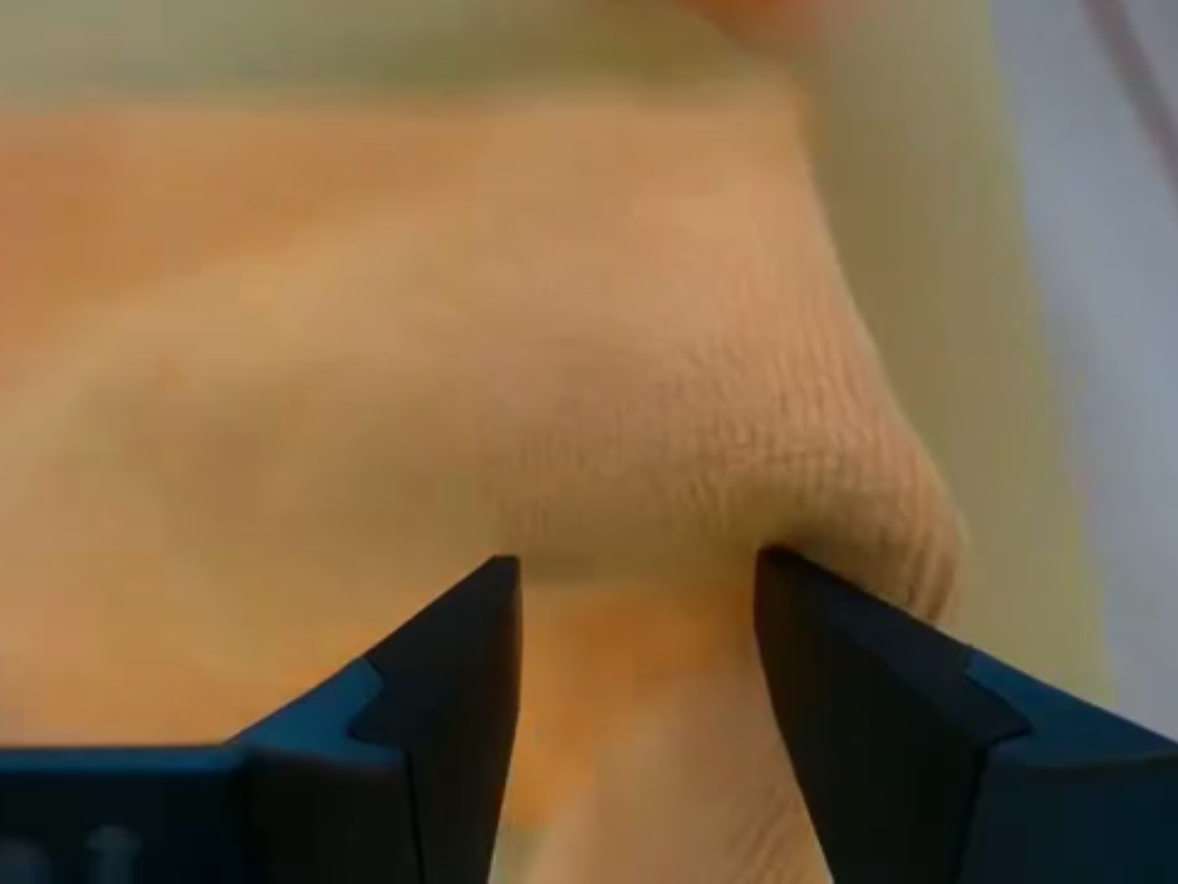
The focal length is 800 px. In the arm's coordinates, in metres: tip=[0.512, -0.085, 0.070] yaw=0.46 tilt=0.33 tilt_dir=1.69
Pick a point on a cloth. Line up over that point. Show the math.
Cloth: pixel (317, 345)
Spot straight below the gripper: (620, 572)
Gap right in the picture ≈ -0.050 m
Gap up in the picture ≈ 0.037 m
Picture right, in the arm's axes = (cos(yaw), sin(yaw)) = (cos(0.46), sin(0.46)) = (0.896, 0.444)
Picture up, in the arm's axes = (-sin(yaw), cos(yaw)) = (-0.444, 0.896)
Move = gap right × picture right + gap up × picture up = -0.050 × (0.896, 0.444) + 0.037 × (-0.444, 0.896) = (-0.061, 0.011) m
New position = tip + move = (0.512, -0.085) + (-0.061, 0.011) = (0.451, -0.074) m
Distance to move = √((-0.061)² + 0.011²) = 0.062 m
Lined up to begin with (within 0.02 m)? 0.062 ≥ 0.02, so no
